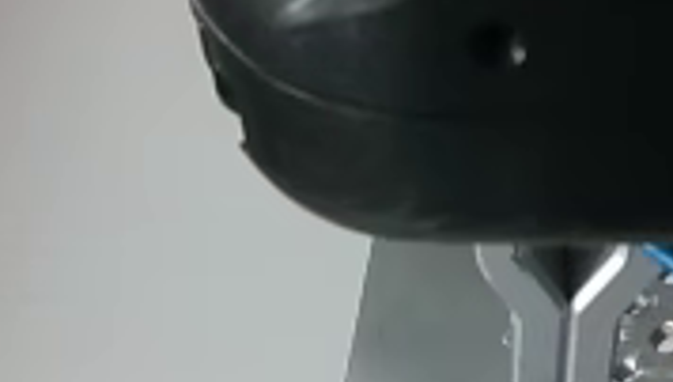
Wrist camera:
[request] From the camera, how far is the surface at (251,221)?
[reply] Around 130.8 cm.
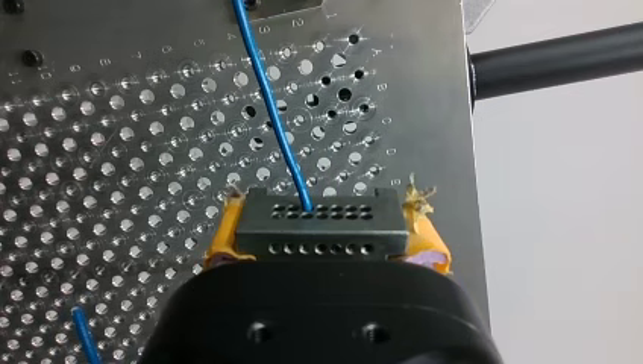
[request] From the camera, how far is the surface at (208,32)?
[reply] Around 27.0 cm.
